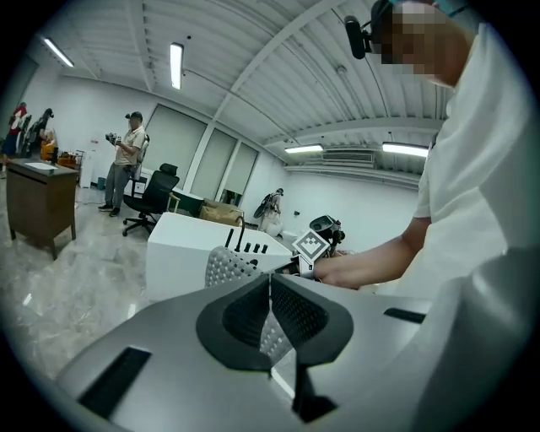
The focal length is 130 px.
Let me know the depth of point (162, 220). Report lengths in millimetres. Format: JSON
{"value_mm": 978}
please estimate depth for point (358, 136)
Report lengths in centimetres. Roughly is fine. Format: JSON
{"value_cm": 195}
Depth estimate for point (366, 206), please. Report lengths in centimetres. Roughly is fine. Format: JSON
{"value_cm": 267}
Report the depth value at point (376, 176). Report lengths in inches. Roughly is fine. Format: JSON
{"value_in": 89}
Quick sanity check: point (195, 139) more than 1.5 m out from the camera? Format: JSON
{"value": true}
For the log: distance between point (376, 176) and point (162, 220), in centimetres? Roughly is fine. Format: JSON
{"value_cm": 370}
